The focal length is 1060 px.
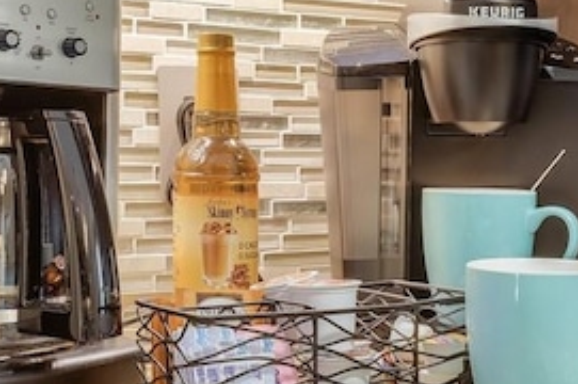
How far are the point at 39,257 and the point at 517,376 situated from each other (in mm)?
379

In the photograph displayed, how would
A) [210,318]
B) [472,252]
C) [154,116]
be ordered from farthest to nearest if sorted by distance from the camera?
1. [154,116]
2. [472,252]
3. [210,318]

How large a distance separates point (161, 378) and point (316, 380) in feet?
0.37

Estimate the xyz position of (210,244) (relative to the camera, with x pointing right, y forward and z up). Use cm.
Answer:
(-6, 85, -4)

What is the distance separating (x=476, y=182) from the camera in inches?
38.3

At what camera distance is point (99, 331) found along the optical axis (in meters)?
0.80

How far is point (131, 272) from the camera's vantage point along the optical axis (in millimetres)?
1103

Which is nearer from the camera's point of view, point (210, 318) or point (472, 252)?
point (210, 318)

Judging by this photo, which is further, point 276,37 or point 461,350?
point 276,37

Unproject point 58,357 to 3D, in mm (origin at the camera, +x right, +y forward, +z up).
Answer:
(-169, 793, -122)

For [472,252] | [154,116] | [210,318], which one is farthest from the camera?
[154,116]

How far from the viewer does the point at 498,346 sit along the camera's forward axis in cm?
70

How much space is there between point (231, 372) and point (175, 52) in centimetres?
47

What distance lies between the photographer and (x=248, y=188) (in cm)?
85

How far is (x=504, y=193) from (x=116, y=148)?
1.06 feet

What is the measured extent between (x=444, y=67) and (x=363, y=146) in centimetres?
13

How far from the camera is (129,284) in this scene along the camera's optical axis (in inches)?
43.4

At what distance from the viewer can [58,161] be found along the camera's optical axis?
0.78m

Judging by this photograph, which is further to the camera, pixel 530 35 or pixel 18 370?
pixel 530 35

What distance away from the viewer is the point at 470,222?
88cm

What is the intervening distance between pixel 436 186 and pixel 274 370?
0.96 ft

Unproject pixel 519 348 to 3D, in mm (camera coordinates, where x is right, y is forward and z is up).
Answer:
(153, 693, -104)

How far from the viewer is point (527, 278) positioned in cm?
69
